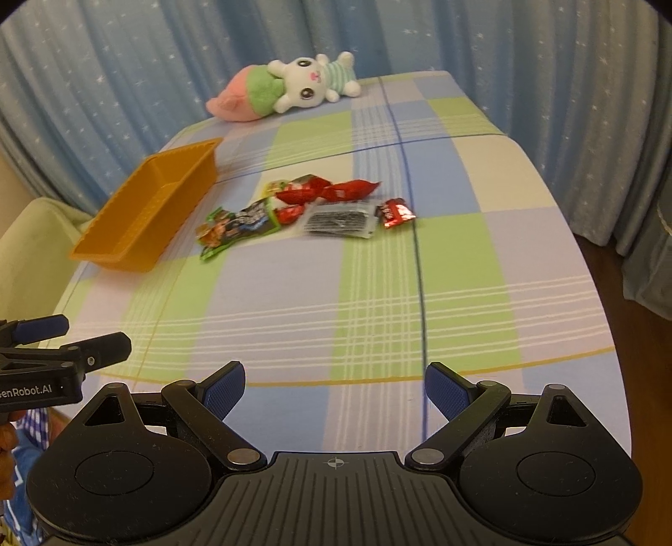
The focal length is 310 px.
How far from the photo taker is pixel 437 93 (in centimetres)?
51.9

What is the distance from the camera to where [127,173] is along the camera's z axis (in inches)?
41.52

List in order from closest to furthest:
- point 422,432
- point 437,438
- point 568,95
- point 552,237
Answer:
point 437,438 < point 422,432 < point 552,237 < point 568,95

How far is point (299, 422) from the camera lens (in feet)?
0.732

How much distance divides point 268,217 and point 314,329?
153 millimetres

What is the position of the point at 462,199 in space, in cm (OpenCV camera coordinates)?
(14.2, -10.2, 32.1)

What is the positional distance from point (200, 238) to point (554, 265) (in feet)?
1.315

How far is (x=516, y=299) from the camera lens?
23.4cm

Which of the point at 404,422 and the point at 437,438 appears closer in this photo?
the point at 437,438

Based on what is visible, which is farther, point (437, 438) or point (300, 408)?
point (300, 408)

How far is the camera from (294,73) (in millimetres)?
537

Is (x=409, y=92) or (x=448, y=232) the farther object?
(x=409, y=92)

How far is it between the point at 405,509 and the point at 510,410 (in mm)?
54

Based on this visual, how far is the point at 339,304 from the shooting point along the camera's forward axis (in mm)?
279

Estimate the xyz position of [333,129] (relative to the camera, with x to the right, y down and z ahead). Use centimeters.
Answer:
(-0.3, -28.2, 49.9)

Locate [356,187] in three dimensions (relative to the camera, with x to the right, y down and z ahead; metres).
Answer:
(0.023, -0.114, 0.333)

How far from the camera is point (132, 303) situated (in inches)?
14.23

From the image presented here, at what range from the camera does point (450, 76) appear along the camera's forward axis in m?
0.584

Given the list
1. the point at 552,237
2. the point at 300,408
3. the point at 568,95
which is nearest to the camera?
the point at 300,408

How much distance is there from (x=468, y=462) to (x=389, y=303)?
21.7 cm

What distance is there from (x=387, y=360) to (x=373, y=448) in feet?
0.225

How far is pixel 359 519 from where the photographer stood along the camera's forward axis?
0.135 feet

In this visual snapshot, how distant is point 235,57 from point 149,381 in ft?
2.918
